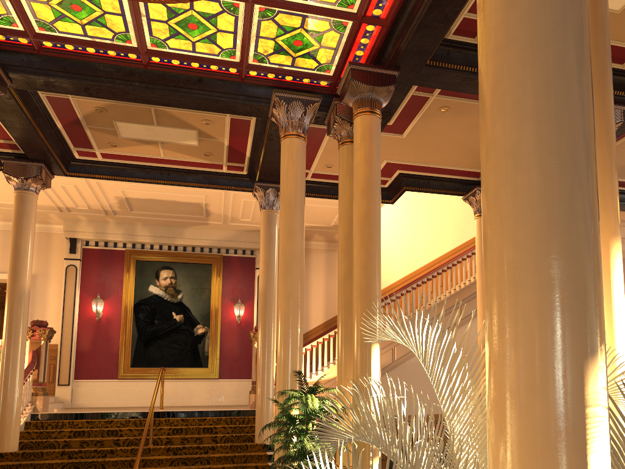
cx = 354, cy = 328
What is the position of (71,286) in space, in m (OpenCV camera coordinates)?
(-7.30, -1.09, 13.68)

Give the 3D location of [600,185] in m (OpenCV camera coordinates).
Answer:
(1.18, -0.70, 2.58)

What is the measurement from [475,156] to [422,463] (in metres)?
8.88

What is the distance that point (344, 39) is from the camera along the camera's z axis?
6547mm

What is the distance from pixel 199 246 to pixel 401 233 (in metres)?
6.11

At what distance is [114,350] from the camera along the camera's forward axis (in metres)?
13.9

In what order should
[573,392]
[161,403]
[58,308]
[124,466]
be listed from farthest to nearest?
[58,308] > [161,403] > [124,466] > [573,392]

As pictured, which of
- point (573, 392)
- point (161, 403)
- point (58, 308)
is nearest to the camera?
point (573, 392)

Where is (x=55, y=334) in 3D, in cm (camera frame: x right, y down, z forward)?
(-775, 15, 1378)

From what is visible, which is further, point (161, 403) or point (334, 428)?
point (161, 403)

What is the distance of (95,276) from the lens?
1396 cm

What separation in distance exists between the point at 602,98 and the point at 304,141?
530 cm

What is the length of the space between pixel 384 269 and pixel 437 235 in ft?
7.00

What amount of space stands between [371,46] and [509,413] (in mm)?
6407

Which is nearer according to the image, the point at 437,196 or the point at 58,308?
the point at 58,308

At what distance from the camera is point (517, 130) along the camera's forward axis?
1.58 m

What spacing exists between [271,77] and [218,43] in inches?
35.6

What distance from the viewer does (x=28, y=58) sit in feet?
21.9

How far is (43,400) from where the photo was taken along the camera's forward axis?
10061mm

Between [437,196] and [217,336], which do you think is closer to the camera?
[217,336]

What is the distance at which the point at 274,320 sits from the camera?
33.3 feet

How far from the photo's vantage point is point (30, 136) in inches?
328

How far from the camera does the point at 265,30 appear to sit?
6.37 meters
